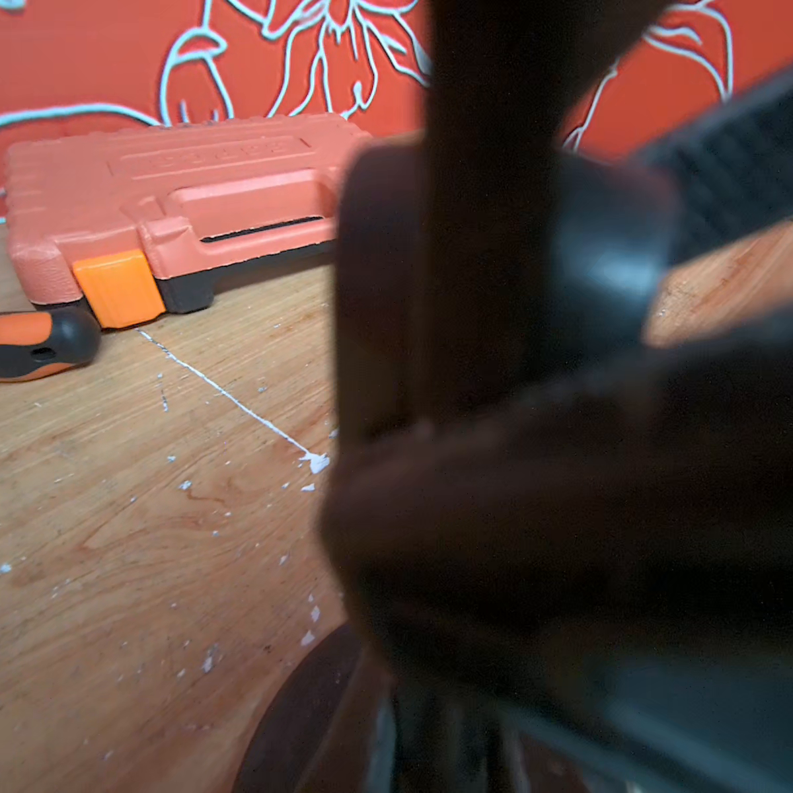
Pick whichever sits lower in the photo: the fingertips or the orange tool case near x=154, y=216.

The fingertips.

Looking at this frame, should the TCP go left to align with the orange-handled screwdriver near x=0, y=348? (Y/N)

Y.

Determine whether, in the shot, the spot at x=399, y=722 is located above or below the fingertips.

Below.

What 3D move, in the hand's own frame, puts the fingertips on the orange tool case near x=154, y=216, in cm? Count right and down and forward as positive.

[-17.0, -5.2, 21.4]

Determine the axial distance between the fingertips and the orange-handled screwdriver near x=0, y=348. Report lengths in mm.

143

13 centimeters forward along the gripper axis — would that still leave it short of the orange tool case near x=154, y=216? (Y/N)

Y.

